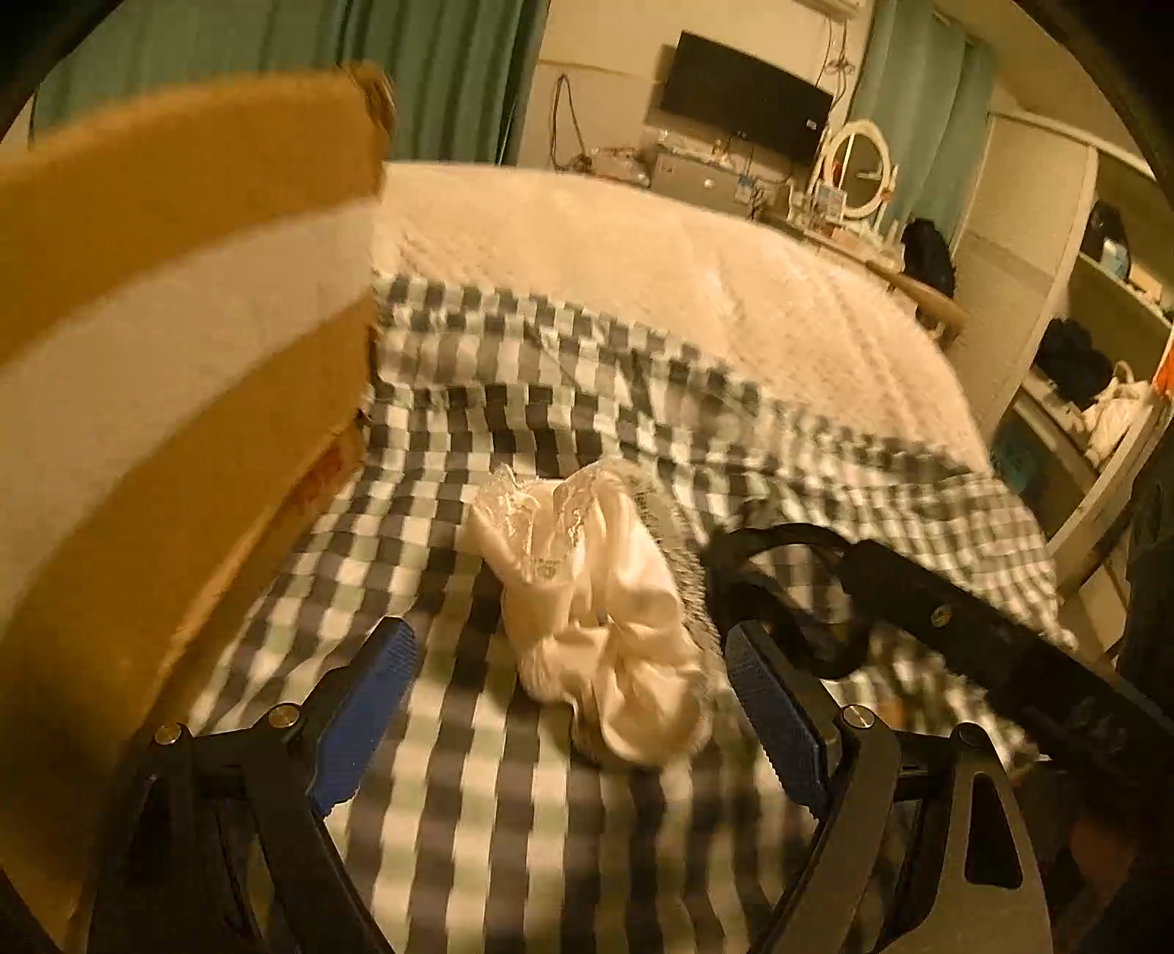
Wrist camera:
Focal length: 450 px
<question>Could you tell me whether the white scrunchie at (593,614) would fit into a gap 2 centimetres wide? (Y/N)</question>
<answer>N</answer>
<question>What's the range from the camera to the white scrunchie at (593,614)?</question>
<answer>Around 0.111 metres</answer>
